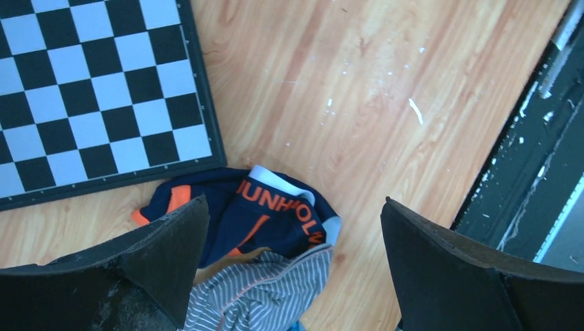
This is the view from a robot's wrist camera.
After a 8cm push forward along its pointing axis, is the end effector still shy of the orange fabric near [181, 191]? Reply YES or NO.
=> YES
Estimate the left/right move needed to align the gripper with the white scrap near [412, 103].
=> right: 14.1cm
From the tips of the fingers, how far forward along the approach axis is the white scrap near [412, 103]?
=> 20.8cm
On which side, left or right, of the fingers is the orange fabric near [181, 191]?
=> left
